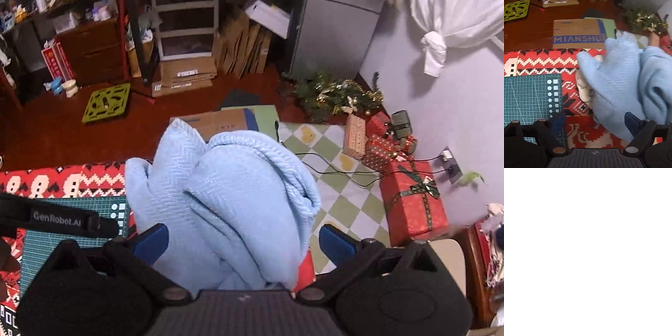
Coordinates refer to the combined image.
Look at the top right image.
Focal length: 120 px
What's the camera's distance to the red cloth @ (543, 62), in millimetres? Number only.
372
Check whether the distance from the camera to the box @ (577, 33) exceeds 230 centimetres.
Nope
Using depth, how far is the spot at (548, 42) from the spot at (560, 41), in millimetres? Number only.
104
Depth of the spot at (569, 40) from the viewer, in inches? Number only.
39.3
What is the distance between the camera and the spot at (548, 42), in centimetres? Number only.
95.7
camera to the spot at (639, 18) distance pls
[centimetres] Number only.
121.2
